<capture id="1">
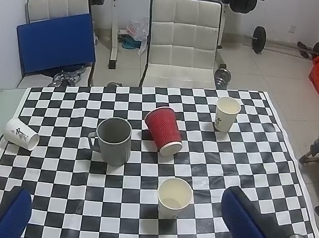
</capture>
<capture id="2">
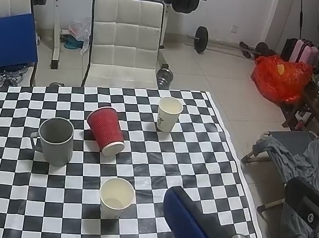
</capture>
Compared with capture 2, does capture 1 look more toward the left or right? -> left
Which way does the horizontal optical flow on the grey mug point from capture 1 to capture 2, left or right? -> left
